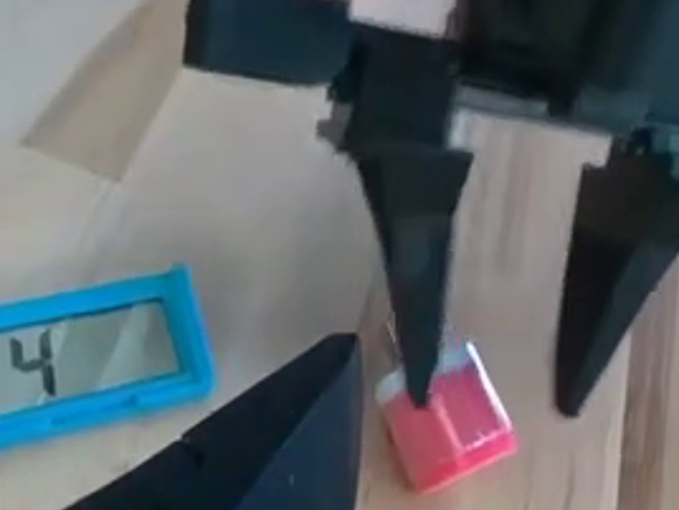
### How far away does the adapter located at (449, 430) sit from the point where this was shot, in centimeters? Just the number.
22.8

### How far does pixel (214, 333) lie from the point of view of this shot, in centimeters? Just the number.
25.5

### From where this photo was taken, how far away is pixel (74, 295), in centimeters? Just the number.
23.6

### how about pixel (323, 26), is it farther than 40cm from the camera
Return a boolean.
false

